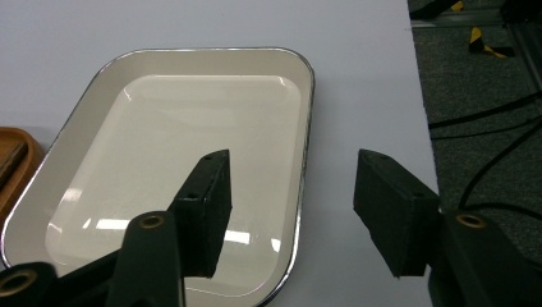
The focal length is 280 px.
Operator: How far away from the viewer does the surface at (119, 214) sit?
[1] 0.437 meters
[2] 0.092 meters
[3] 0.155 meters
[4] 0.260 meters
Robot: 3
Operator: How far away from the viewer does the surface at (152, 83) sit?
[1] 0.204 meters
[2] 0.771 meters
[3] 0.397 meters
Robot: 1
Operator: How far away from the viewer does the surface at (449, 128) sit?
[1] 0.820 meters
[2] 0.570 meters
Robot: 1
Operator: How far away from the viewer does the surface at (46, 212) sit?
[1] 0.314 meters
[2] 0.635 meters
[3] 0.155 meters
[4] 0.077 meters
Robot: 3
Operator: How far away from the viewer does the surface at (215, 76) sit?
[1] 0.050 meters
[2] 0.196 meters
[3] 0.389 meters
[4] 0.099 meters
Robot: 2
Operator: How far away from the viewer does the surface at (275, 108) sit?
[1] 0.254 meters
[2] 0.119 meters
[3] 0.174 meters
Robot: 3
